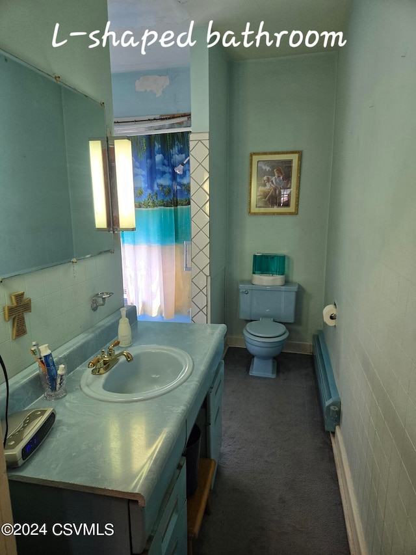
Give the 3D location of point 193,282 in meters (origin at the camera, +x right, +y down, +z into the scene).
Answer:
(-0.12, 0.04, 2.81)

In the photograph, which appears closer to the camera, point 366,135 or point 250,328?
point 366,135

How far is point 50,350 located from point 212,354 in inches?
25.7

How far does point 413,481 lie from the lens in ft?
2.81

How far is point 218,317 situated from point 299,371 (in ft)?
2.81

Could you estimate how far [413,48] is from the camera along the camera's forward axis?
98 centimetres

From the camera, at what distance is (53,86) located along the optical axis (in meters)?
1.28

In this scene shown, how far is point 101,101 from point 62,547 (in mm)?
1710

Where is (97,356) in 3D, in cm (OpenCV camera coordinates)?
(-45, 32, 137)

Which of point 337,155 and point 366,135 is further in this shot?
point 337,155

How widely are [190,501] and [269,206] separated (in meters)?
2.44

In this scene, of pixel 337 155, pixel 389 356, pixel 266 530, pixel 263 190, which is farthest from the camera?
pixel 263 190

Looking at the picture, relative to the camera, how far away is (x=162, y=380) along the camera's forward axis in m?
1.45

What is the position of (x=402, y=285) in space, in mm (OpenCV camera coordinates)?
(587, 24, 1014)

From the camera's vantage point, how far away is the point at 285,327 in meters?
2.88

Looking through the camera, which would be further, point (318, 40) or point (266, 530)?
point (318, 40)

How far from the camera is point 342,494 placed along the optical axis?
165cm

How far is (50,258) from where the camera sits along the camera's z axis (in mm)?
1273

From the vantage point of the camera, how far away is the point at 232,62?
3.00m

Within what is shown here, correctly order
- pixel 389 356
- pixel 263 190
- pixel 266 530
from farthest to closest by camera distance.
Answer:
1. pixel 263 190
2. pixel 266 530
3. pixel 389 356

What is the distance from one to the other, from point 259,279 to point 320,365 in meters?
0.91

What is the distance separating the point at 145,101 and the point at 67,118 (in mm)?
2066

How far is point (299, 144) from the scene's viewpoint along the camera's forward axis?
9.80 ft
